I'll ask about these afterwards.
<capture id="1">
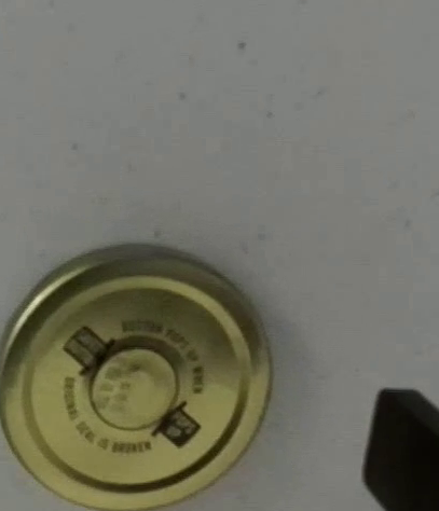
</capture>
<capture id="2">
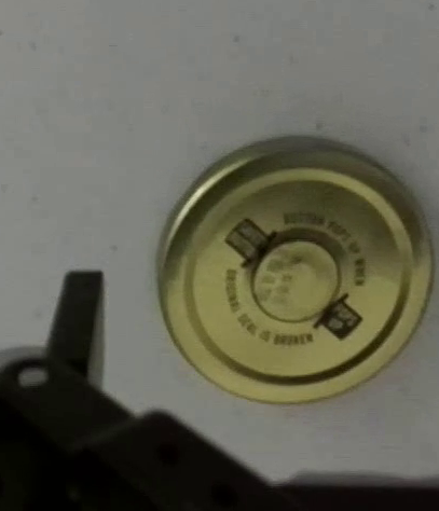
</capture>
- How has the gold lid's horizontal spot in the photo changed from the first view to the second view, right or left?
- right
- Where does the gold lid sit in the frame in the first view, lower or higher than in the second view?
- lower
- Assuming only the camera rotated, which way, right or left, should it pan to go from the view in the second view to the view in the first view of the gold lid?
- right
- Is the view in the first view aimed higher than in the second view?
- yes
